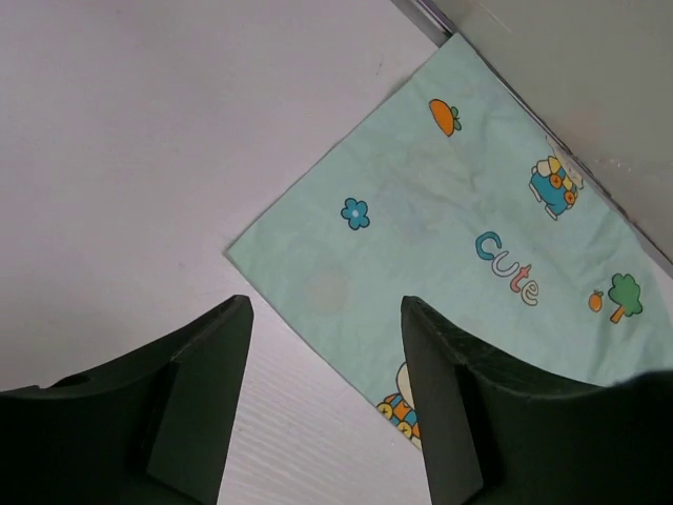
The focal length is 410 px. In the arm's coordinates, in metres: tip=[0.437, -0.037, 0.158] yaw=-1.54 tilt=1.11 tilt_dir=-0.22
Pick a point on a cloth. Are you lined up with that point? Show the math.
Cloth: pixel (463, 210)
Going straight down, the gripper lands at: (237, 314)
Offset right in the picture ~ 0.197 m
Offset up in the picture ~ 0.093 m
Picture right, in the arm's axes = (cos(yaw), sin(yaw)) = (cos(-1.54), sin(-1.54)) = (0.031, -1.000)
Picture up, in the arm's axes = (-sin(yaw), cos(yaw)) = (1.000, 0.031)
Move = offset right * picture right + offset up * picture up = 0.197 * (0.031, -1.000) + 0.093 * (1.000, 0.031) = (0.099, -0.194) m
New position = tip + move = (0.437, -0.037) + (0.099, -0.194) = (0.536, -0.231) m
Length of the move = sqrt(0.099**2 + (-0.194)**2) = 0.218 m
Lined up (within 0.02 m)? 0.218 >= 0.02, so no
